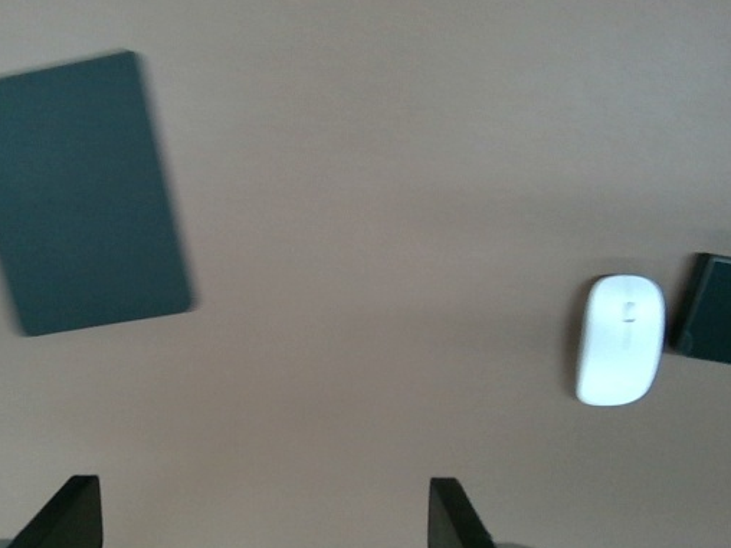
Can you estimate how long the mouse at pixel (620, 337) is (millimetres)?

Around 112 millimetres

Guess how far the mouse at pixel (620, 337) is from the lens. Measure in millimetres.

Around 443 millimetres

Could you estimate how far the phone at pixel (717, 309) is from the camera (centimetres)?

Around 44 centimetres

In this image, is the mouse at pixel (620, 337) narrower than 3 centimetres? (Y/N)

N

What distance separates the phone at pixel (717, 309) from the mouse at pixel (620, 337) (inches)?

Around 3 inches

